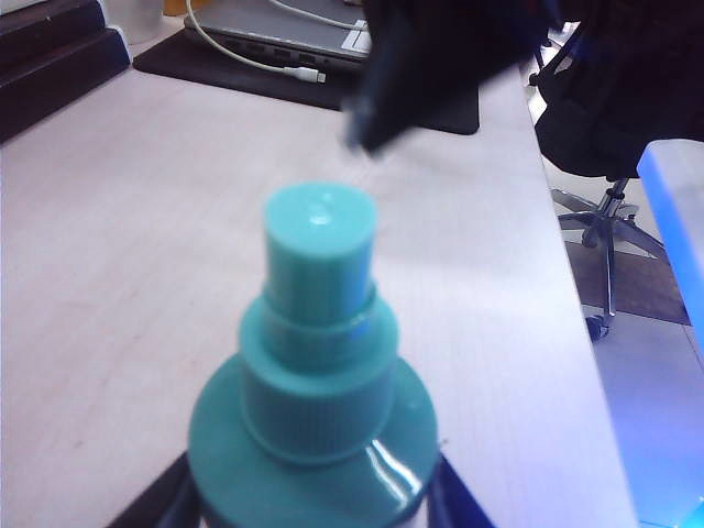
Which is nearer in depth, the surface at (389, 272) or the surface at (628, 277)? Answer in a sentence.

Of the surface at (389, 272) and the surface at (628, 277), the camera is closer to the surface at (389, 272).

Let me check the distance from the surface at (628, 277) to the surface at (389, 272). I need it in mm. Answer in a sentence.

The real-world distance between the surface at (628, 277) and the surface at (389, 272) is approximately 1416 millimetres.

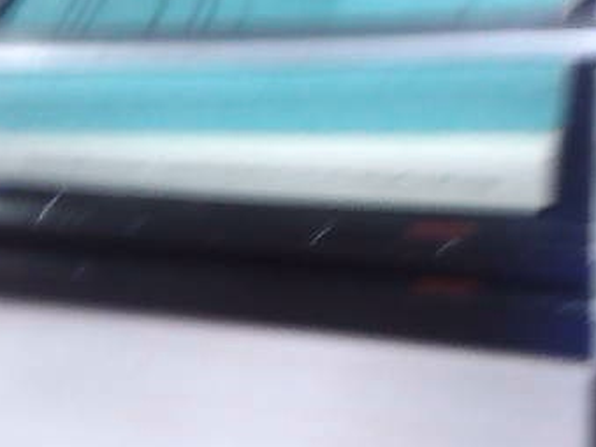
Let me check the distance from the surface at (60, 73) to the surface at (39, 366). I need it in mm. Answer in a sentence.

The real-world distance between the surface at (60, 73) and the surface at (39, 366) is approximately 128 millimetres.

